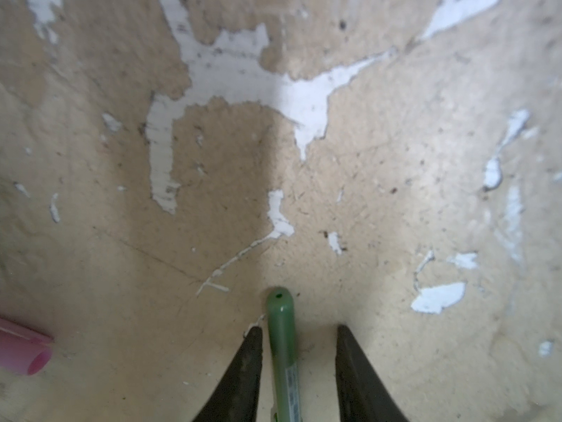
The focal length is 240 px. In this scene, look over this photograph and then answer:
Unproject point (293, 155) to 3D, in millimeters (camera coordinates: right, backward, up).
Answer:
(4, -67, 15)

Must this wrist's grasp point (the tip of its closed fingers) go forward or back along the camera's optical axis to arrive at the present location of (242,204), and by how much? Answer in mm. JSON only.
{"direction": "back", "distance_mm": 17}

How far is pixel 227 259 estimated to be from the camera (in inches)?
3.54

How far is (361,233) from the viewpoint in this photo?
0.07m

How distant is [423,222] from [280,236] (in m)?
0.04

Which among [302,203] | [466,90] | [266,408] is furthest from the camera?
[266,408]

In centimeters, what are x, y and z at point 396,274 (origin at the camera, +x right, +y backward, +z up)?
(3.9, -7.6, -2.0)

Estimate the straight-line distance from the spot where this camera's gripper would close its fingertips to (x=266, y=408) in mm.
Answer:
66

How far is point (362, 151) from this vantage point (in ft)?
0.20

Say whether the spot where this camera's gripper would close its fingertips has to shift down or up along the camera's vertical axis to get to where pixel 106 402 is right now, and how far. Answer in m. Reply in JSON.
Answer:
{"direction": "down", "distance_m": 0.073}

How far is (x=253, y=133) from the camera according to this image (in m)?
0.07

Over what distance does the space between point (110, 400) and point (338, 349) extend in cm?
17.4

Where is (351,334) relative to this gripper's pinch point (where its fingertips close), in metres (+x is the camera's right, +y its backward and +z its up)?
(0.019, 0.010, 0.008)

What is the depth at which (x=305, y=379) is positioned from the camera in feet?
0.37

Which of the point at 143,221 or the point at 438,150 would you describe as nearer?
the point at 438,150

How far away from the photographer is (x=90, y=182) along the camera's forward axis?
88 millimetres

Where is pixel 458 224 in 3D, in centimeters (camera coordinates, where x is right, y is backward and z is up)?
(5.1, -6.4, -0.4)

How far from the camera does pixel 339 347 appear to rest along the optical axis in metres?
0.09

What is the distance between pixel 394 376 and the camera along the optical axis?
0.10m

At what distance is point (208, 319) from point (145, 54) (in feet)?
0.31

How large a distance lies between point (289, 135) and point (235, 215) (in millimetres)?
31

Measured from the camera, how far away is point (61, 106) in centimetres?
7.7

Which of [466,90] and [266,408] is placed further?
[266,408]

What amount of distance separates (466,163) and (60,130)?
12.1 centimetres

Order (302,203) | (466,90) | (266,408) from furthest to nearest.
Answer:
(266,408), (302,203), (466,90)

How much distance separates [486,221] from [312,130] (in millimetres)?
54

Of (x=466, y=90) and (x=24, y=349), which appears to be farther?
(x=24, y=349)
